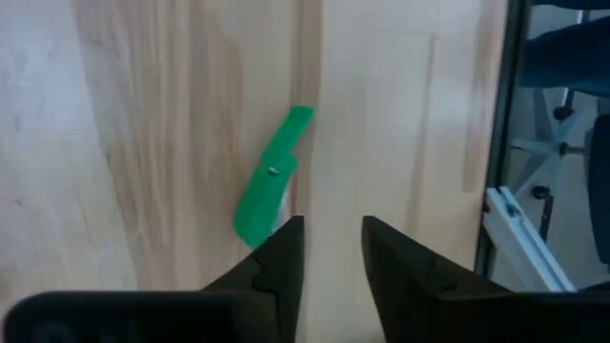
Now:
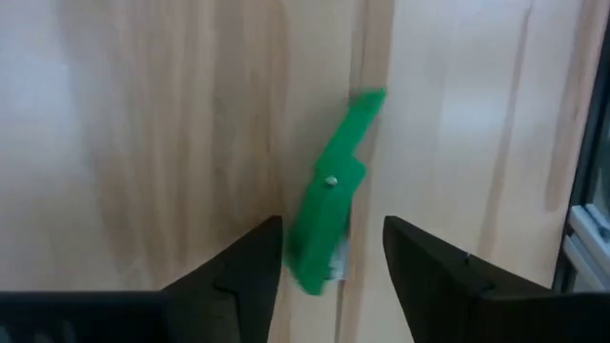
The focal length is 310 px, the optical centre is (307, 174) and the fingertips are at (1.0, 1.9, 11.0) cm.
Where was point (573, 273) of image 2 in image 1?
[491, 244]
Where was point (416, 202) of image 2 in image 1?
[349, 186]
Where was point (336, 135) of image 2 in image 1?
[276, 138]
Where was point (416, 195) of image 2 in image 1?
[348, 181]
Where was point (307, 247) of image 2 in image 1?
[253, 217]
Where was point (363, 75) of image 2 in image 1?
[299, 95]
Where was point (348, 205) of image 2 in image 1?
[285, 188]
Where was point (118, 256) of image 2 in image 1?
[126, 225]
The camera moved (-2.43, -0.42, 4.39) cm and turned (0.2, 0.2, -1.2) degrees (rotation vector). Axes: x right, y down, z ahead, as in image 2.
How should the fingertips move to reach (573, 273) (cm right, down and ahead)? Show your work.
Same point in image 1: (491, 244)
Lens distortion: small
Without the rotation = (491, 244) rotated by (-0.2, -0.2, 1.2) degrees = (488, 249)
Shift in x = 488 − 573 = -85 px
Pixels from centre = 488 − 307 = 181 px
Depth = (focal length × move right − pixels from centre × move ahead) / shift = (310 × (-2.43) − 181 × 4.39) / (-85) = (-753.3 − 794.59) / (-85) = -1547.89 / (-85) = 18.2 cm
Right of the camera ≈ 15.9 cm
Down from the camera ≈ 5.9 cm
From the fingertips = (right, down, depth) − fingertips = (15.9, 5.9, 18.2) − (1.0, 1.9, 11.0) = (14.9, 4.0, 7.2) cm
If I closed now, would that point be between the fingertips? no
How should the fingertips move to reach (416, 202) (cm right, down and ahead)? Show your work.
Same point in image 1: (349, 186)
Lens distortion: small
Without the rotation = (349, 186) rotated by (-0.2, -0.2, 1.2) degrees = (348, 188)
Shift in x = 348 − 416 = -68 px
Pixels from centre = 348 − 307 = 41 px
Depth = (focal length × move right − pixels from centre × move ahead) / shift = (310 × (-2.43) − 41 × 4.39) / (-68) = (-753.3 − 179.99) / (-68) = -933.29 / (-68) = 13.7 cm
Right of the camera = (x − centre x) × depth / focal length = (416 − 307) × 13.7 / 310 = 4.8 cm
Down from the camera = (y − centre y) × depth / focal length = (202 − 174) × 13.7 / 310 = 1.2 cm
From the fingertips = (right, down, depth) − fingertips = (4.8, 1.2, 13.7) − (1.0, 1.9, 11.0) = (3.8, -0.7, 2.7) cm
If I closed now, would that point be between the fingertips? no
